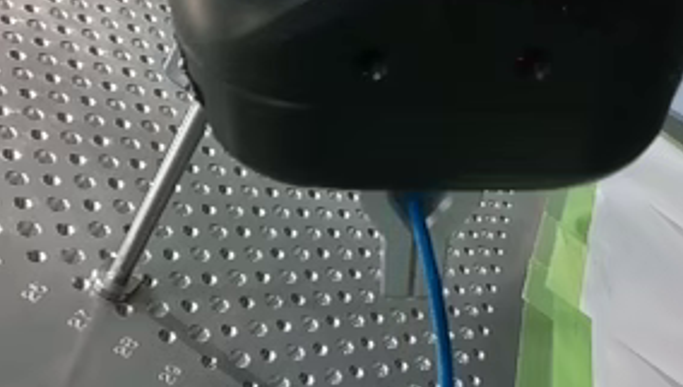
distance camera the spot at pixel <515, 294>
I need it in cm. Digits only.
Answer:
44.1
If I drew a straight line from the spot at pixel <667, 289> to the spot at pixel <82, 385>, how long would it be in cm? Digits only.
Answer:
46.9
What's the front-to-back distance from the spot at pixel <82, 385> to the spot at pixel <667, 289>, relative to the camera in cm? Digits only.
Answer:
31.0
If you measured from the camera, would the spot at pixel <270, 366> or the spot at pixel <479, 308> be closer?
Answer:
spot at pixel <270, 366>
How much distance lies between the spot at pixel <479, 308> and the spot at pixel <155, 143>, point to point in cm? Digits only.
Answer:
20.0
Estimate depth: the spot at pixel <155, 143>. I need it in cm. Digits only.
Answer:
37.7
